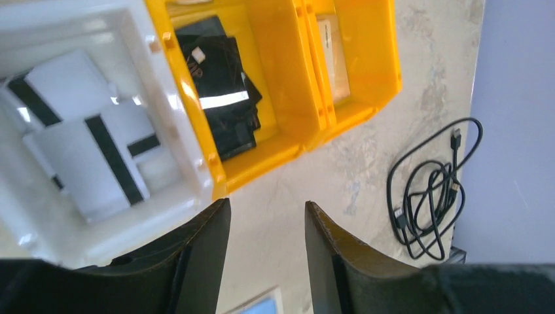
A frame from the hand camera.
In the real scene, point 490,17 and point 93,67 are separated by 0.72 m, point to point.
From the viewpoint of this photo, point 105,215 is 0.25 m away.
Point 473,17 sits 0.52 m from the camera.
